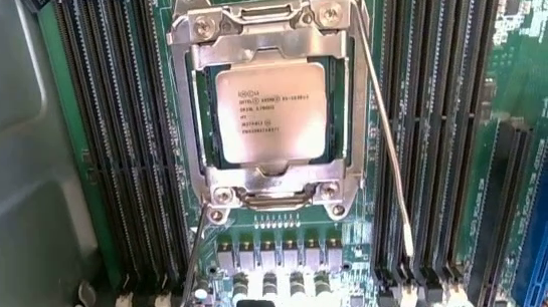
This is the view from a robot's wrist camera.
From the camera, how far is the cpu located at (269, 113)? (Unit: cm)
Approximately 15.7 cm.
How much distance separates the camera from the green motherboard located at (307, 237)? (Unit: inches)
Looks like 7.4 in.
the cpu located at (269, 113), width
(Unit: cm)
Probably around 4.3 cm.
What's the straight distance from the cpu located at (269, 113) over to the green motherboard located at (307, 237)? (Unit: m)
That's roughly 0.064 m.
